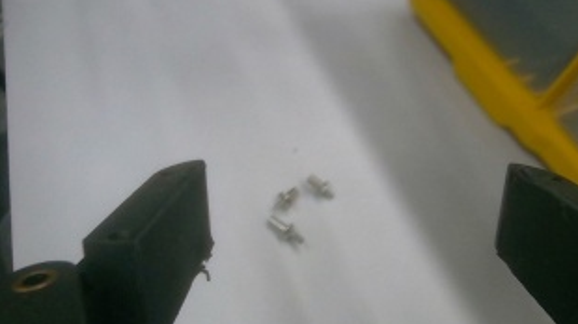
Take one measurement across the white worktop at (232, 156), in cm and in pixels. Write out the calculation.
Real size ≈ 29.4 cm
Endpoints: (10, 156), (532, 156)
Size in pixels = 532 − 10 = 522 px
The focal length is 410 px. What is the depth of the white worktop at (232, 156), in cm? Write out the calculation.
Distance = focal length × real size ÷ size in pixels = 410 × 29.4 ÷ 522 = 23.1 cm
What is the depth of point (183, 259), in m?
0.081
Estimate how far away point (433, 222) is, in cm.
21.7
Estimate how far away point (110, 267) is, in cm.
6.4
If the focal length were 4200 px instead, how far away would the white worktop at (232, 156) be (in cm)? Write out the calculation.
Distance = focal length × real size ÷ size in pixels = 4200 × 29.4 ÷ 522 = 236.6 cm
